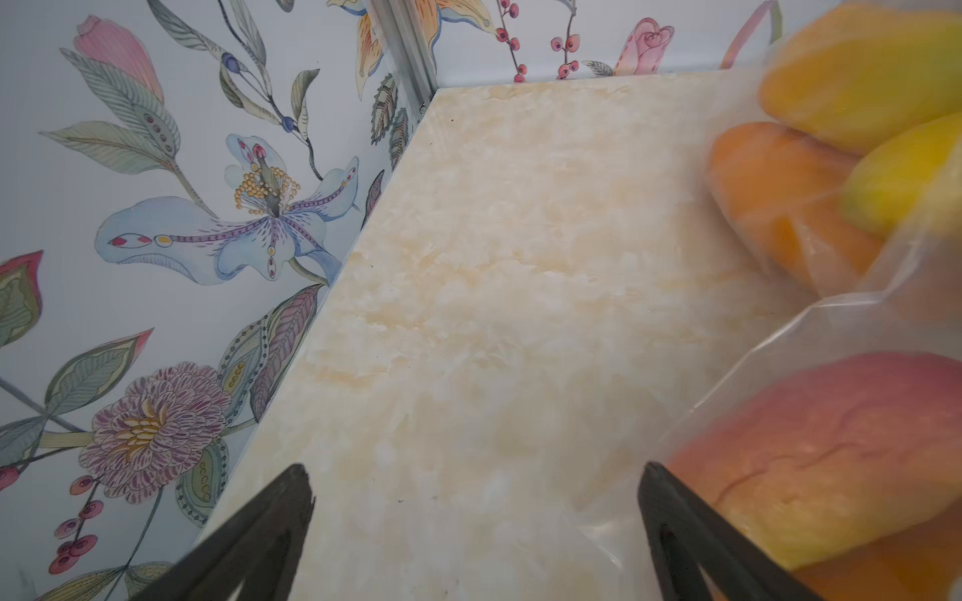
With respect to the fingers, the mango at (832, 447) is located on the right.
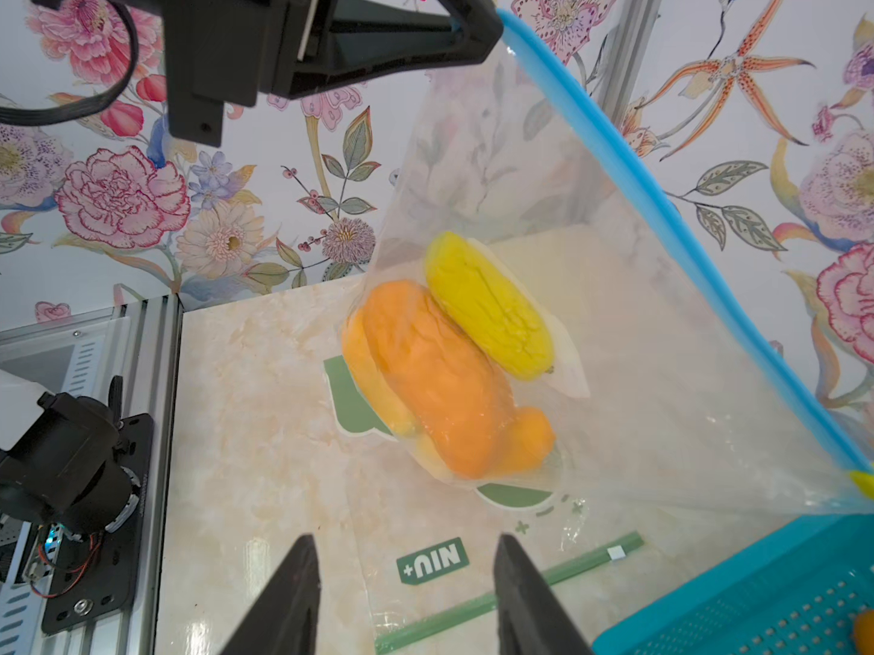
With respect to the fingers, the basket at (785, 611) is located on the right.
